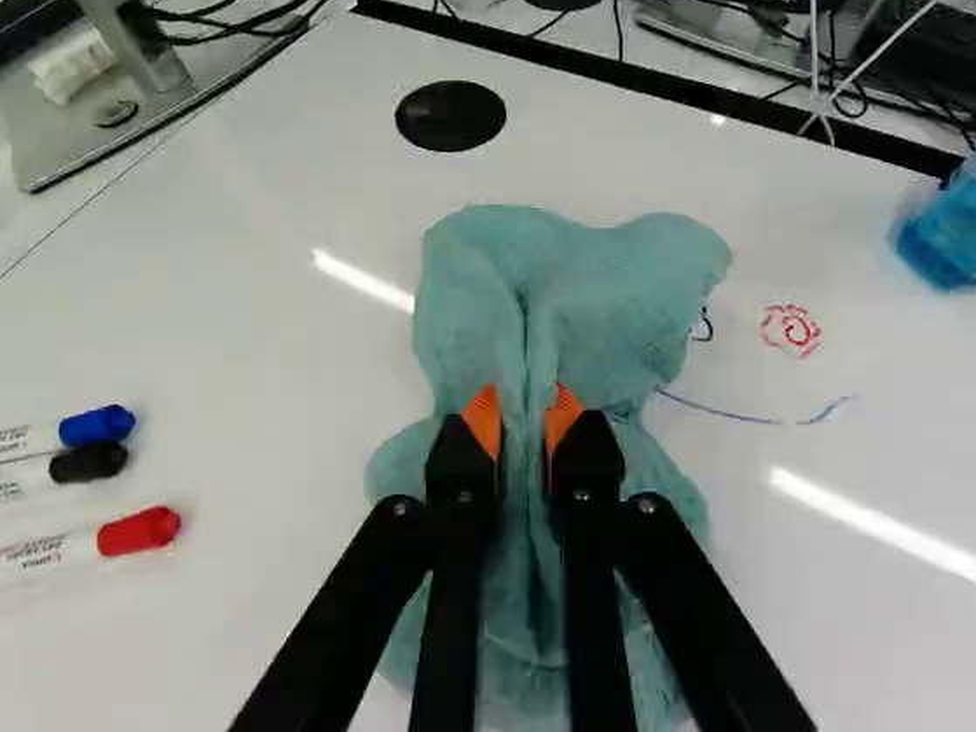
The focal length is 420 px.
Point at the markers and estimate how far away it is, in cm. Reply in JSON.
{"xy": [56, 554], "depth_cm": 17.4}
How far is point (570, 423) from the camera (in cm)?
14.0
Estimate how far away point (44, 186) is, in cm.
36.6
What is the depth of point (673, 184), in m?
0.30
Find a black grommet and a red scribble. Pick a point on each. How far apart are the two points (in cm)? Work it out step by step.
Black grommet: pixel (451, 117), depth ≈ 33.5 cm
Red scribble: pixel (791, 329), depth ≈ 24.7 cm
Gap across the image ≈ 27.6 cm
Depth gap = 33.5 - 24.7 = 8.8 cm
Distance = sqrt(gap across the image^2 + depth gap^2) = sqrt(27.6^2 + 8.8^2) = 29.0 cm
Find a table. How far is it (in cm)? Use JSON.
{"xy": [274, 364], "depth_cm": 23.5}
